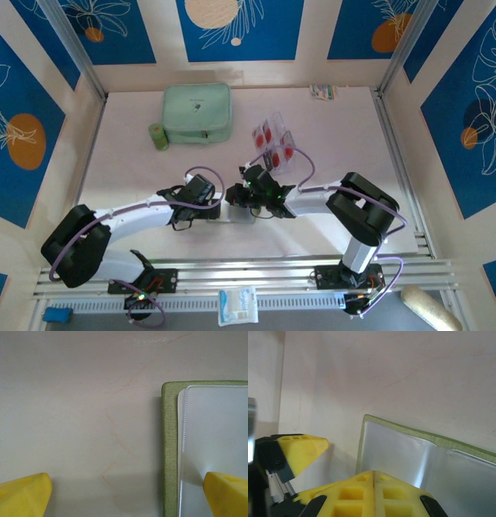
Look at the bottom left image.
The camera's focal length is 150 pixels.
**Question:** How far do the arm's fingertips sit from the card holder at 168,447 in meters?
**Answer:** approx. 0.034 metres

